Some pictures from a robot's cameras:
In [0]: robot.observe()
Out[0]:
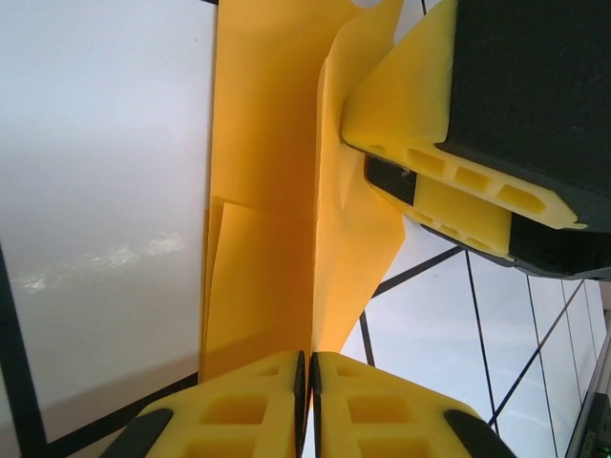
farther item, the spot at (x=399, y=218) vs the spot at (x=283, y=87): spot at (x=399, y=218)
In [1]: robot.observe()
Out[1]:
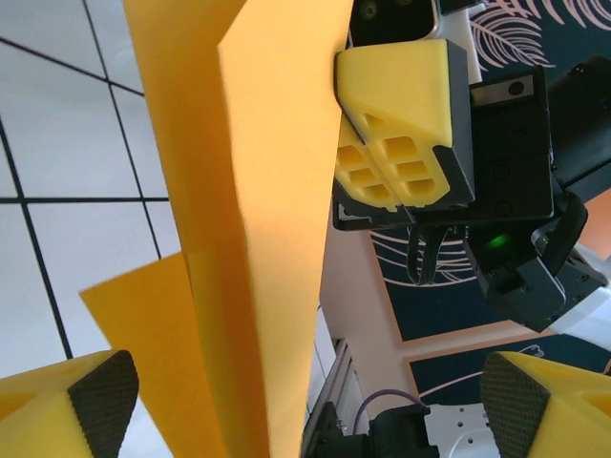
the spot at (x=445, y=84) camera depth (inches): 4.4
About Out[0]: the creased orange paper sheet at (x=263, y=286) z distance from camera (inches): 4.3
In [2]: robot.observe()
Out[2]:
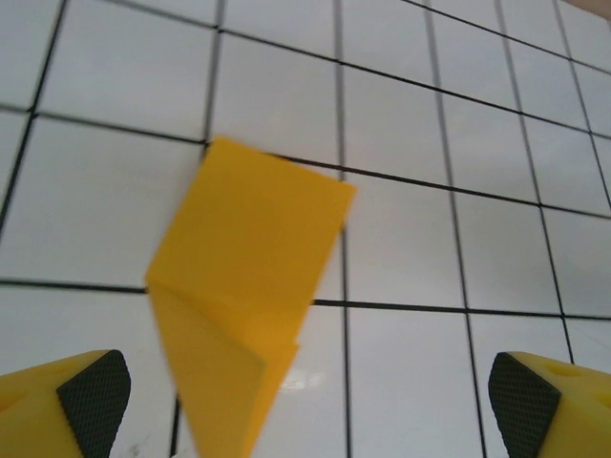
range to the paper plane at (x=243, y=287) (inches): 8.3
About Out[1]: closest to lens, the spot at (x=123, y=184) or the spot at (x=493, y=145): spot at (x=493, y=145)
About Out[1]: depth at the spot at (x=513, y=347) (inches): 27.3
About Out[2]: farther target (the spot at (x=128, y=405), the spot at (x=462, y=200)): spot at (x=462, y=200)
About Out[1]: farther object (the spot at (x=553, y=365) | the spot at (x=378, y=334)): spot at (x=378, y=334)
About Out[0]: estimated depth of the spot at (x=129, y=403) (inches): 3.2
